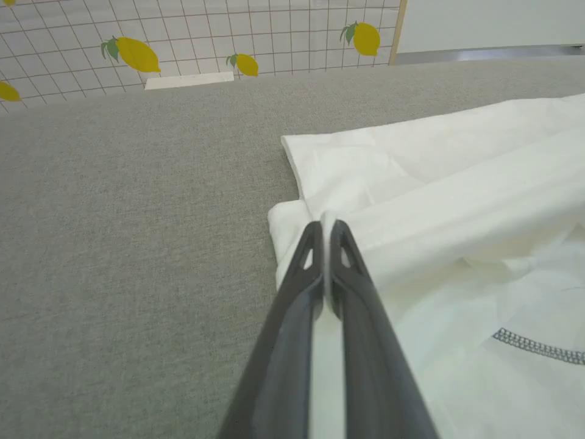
How much distance separates the camera from point (554, 102) (centimeters)? Round it.
~27 centimetres
How much distance separates the camera from point (442, 284) (centimeters)? Round it.
~17 centimetres
How much distance separates the camera from point (209, 340) (centimeters)? Round it.
~16 centimetres
How much distance separates the camera from point (409, 145) (centimeters)? Round it.
~25 centimetres
